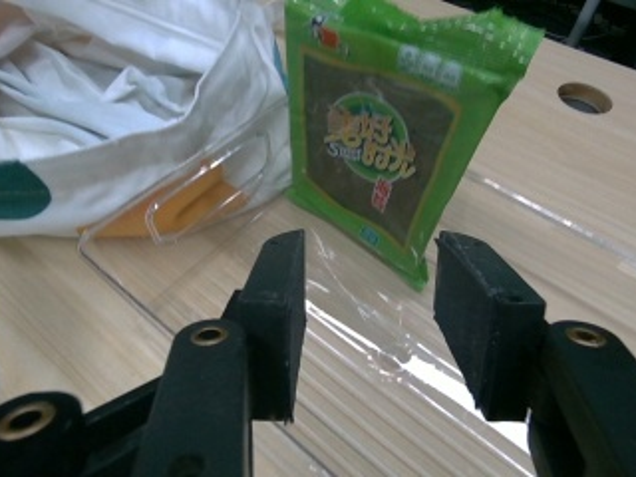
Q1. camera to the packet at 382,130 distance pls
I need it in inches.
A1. 8.2 inches.

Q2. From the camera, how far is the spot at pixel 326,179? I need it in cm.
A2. 26.1 centimetres.

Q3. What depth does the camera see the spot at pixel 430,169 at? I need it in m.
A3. 0.204 metres.

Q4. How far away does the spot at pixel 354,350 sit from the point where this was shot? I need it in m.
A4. 0.242 metres.

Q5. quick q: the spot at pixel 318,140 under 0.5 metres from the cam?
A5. Yes.

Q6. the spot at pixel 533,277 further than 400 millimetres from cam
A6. No.

